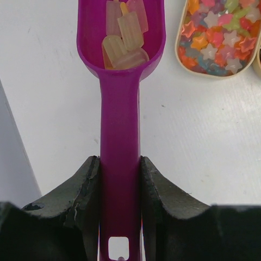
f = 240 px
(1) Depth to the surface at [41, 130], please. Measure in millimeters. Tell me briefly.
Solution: Depth: 463 mm.
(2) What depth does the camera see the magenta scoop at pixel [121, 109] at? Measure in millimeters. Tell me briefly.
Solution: It's 132 mm away.
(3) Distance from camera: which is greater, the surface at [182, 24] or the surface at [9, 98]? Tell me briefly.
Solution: The surface at [9, 98] is the farther one.
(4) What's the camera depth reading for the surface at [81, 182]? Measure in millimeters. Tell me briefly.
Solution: Estimated at 96 mm.
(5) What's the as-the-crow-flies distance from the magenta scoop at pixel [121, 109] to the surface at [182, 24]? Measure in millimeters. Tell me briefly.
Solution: ~247 mm
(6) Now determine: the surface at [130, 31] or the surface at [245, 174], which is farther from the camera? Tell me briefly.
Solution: That would be the surface at [245, 174].
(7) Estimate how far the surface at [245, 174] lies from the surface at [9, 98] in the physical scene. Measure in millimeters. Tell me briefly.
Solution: It comes to 459 mm.
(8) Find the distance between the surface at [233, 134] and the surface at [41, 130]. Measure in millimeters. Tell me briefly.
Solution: About 346 mm, straight-line.
